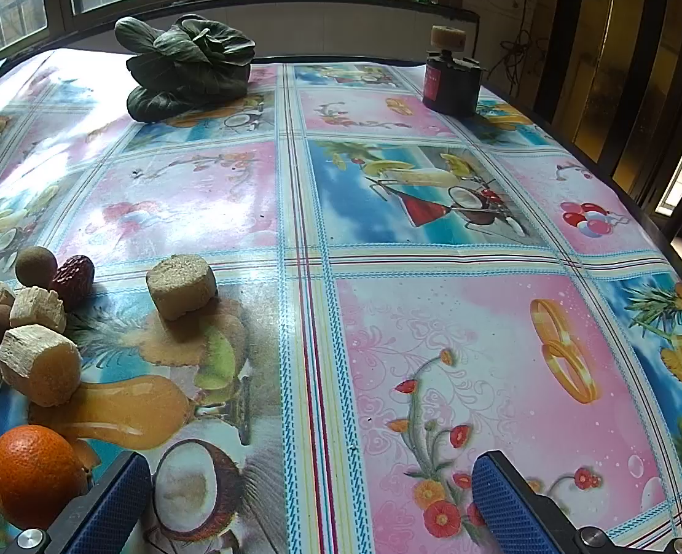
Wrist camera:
Point 58,81 and the counter at 426,343: which of them is farther from the lens?
Point 58,81 is further away.
Point 219,283 and point 51,104: which of them is farther from the lens?
Point 51,104 is further away.
Point 427,374 and point 536,153: which of them is farther from the lens?
Point 536,153 is further away.
Point 604,529 and point 213,151: which of them is farther from the lens?
Point 213,151 is further away.
Checking: how far is the counter at 426,343 from point 51,104? A rough figure will do.
It's about 468 millimetres.
Measure the straight-line distance from point 58,81 to point 213,151. A rough figure will do.
It comes to 320 millimetres.
